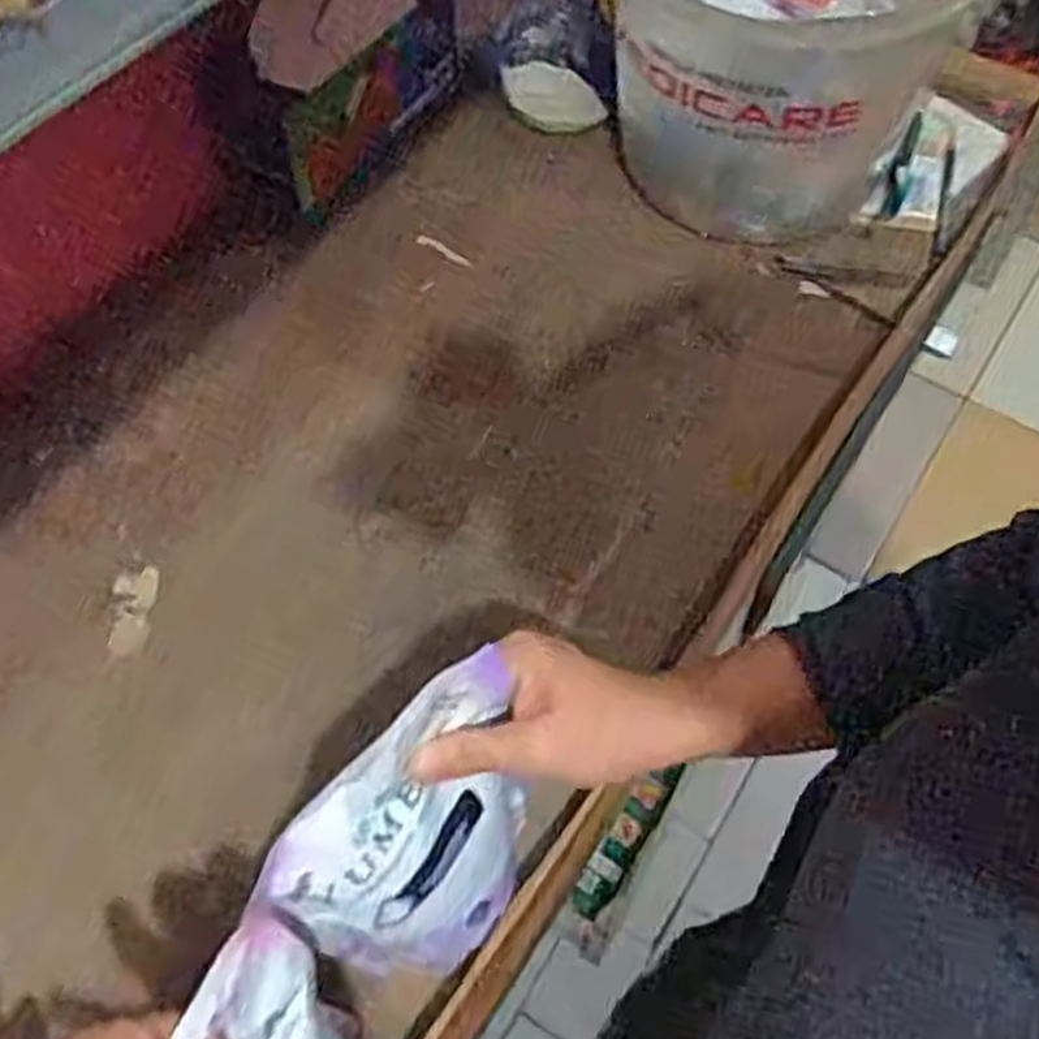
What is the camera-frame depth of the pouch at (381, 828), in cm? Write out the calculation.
Edge pixels: (500, 653), (251, 903)
True span across the view ≈ 15.6 cm
Span in the image = √((500 − 251)² + (903 − 653)²) = 353 px
Focal length ≈ 1030 px
Distance from the camera = focal length × true span / span in the image = 1030 × 15.6 / 353 = 45.5 cm
